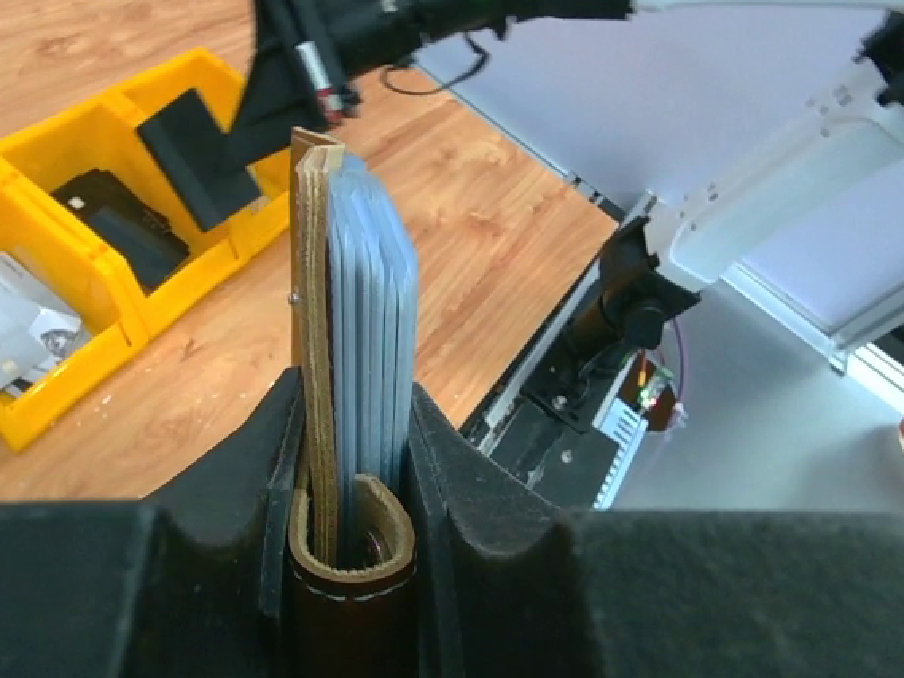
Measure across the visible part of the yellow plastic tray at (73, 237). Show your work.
Physical span ≈ 18.9 cm
Edge pixels: (12, 135), (140, 348)
Span in pixels = sqrt((140 - 12)^2 + (348 - 135)^2) = 249 px
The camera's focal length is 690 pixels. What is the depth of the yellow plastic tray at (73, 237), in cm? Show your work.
Distance = focal length * physical span / span in pixels = 690 * 18.9 / 249 = 52.4 cm
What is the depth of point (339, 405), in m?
0.098
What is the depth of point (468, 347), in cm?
64.3
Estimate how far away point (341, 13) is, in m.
0.411
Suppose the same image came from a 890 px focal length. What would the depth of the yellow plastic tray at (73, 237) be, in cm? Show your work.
Distance = focal length * physical span / span in pixels = 890 * 18.9 / 249 = 67.6 cm
